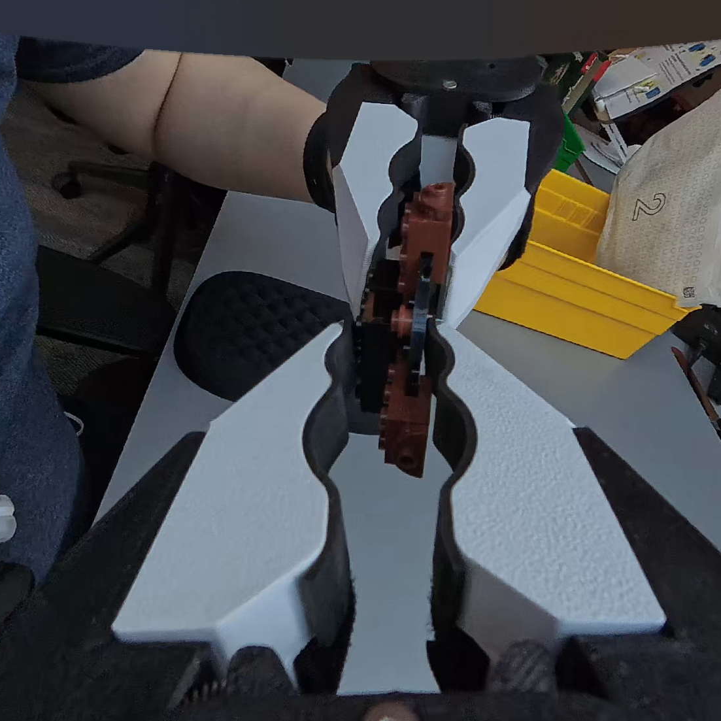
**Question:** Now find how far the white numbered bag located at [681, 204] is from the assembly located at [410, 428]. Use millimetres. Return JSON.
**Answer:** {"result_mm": 555}

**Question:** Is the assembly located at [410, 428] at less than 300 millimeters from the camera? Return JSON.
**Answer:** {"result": true}

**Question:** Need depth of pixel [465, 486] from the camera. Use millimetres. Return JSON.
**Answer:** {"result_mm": 81}

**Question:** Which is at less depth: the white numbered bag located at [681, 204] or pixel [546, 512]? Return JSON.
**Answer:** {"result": "pixel [546, 512]"}

